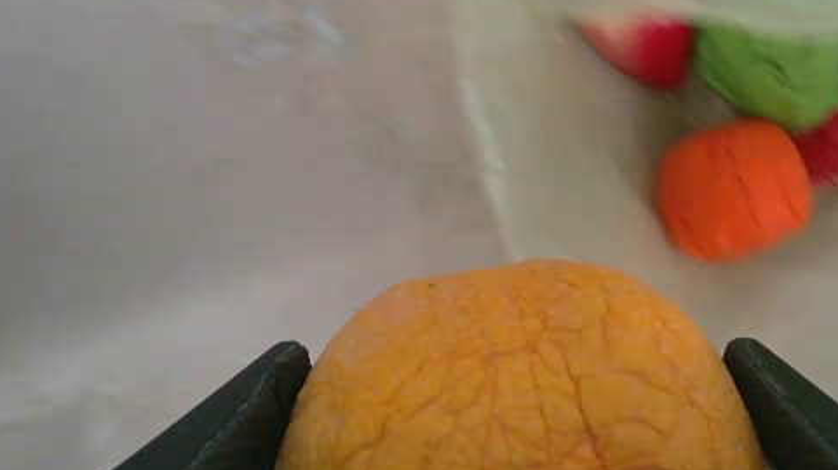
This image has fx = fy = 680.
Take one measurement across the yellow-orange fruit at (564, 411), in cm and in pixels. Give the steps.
Real size ≈ 5.5 cm
Endpoints: (295, 411), (744, 411)
Size in pixels = 744 - 295 = 449 px
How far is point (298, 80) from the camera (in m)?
0.234
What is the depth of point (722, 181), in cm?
25.9
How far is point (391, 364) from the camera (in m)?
0.080
